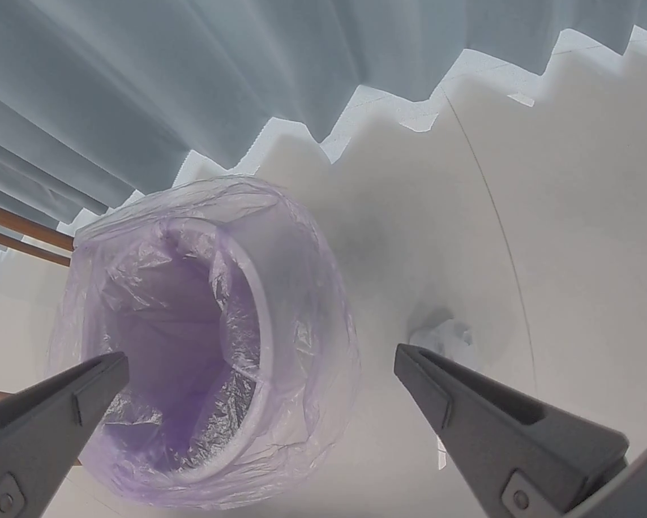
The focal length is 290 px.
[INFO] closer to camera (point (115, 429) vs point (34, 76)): point (115, 429)
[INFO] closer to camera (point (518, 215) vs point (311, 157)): point (518, 215)
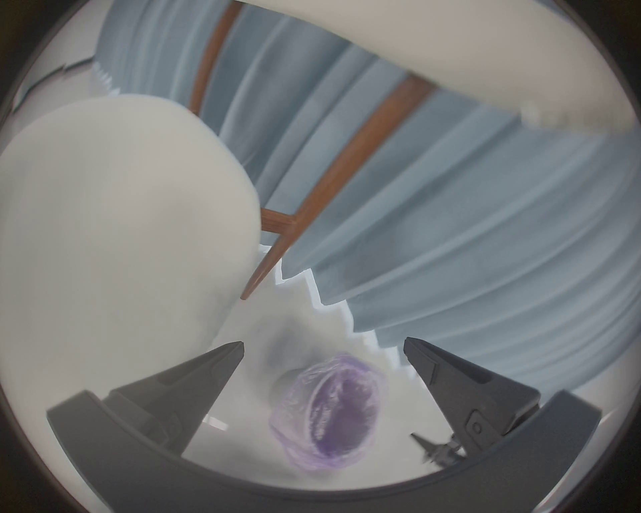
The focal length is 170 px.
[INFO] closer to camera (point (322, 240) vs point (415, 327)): point (322, 240)
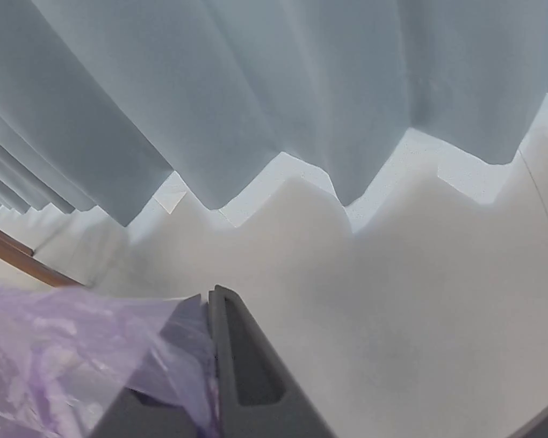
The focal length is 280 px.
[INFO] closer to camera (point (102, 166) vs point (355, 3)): point (355, 3)
